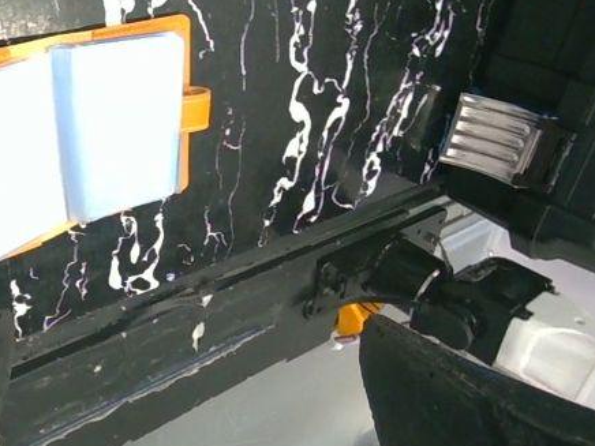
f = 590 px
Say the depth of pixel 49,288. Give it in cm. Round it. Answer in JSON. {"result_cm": 33}
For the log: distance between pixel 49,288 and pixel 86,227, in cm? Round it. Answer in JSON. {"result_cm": 4}
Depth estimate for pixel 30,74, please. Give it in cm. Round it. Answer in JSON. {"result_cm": 25}
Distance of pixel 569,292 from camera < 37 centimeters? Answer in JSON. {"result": false}
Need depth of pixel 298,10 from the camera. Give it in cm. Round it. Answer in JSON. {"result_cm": 37}
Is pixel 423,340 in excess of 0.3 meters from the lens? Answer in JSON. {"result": false}
